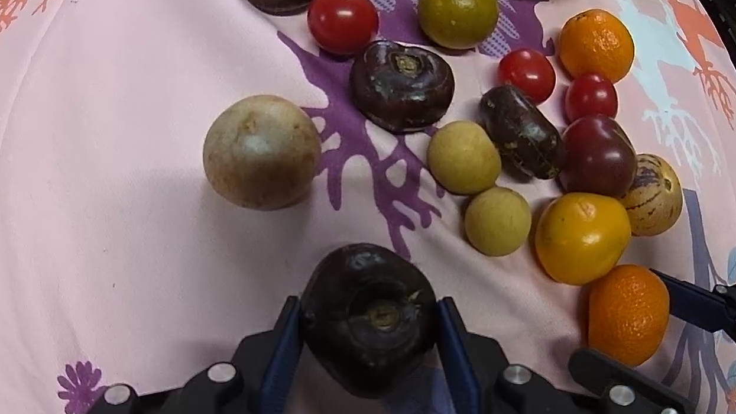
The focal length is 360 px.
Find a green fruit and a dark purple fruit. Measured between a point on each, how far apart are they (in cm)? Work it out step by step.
Green fruit: at (498, 219), depth ≈ 12.3 cm
Dark purple fruit: at (402, 86), depth ≈ 13.0 cm
Offset in the image plane ≈ 6.0 cm
Depth offset = 13.0 - 12.3 = 0.7 cm
Distance = √(offset in the image plane² + depth offset²) = √(6.0² + 0.7²) = 6.0 cm
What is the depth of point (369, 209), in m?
0.138
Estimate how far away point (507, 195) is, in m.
0.125
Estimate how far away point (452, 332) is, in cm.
9.8
